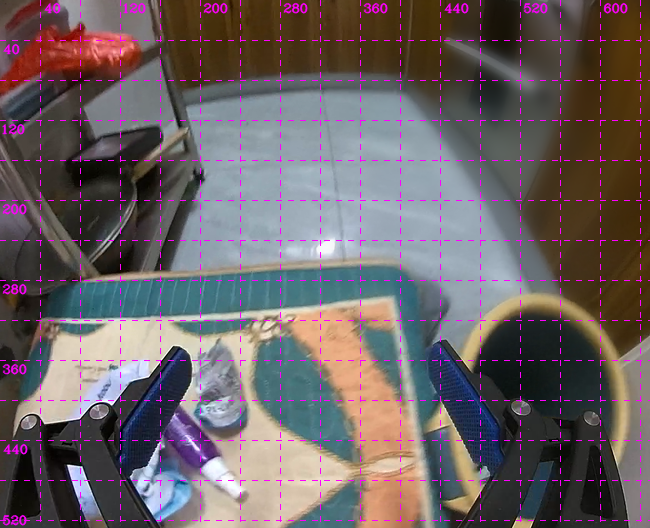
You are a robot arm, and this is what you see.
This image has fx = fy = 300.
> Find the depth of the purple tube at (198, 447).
7.5 inches
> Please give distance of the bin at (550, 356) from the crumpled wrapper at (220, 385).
15.4 inches
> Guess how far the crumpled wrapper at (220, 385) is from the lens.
8.2 inches
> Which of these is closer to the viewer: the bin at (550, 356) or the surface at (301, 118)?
the bin at (550, 356)
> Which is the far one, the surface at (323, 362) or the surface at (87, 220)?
the surface at (87, 220)
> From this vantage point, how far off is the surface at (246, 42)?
42.8 inches
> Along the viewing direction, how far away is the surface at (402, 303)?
11.8 inches
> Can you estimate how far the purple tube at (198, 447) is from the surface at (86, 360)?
7.6 inches
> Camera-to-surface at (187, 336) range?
11.1 inches
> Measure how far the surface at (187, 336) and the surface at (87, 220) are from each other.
13.7 inches
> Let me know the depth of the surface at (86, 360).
9.9 inches
